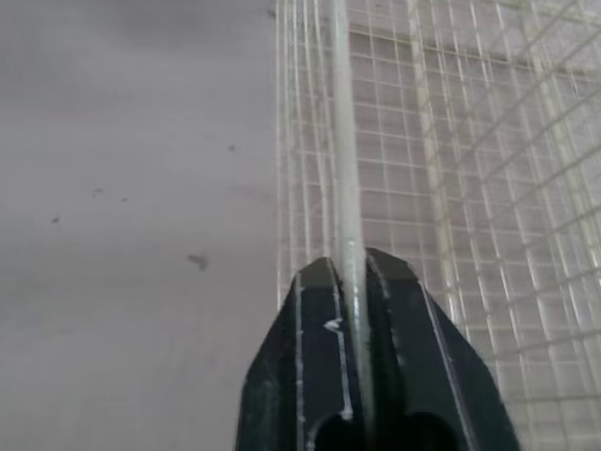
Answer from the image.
measured distance the spot at pixel (x=74, y=146) to the spot at pixel (x=112, y=44) (inches): 2
the spot at pixel (x=114, y=27) z-depth (inches): 8
the spot at pixel (x=384, y=278) z-depth (inches): 3
the spot at pixel (x=180, y=180) depth value (inches): 7
foreground pick, the spot at pixel (x=381, y=430) vs the spot at pixel (x=134, y=410): spot at pixel (x=381, y=430)
Euclidean the spot at pixel (x=384, y=278)–the spot at pixel (x=134, y=410) (inches): 5
the spot at pixel (x=180, y=180) → the spot at pixel (x=381, y=430) length (inches): 6
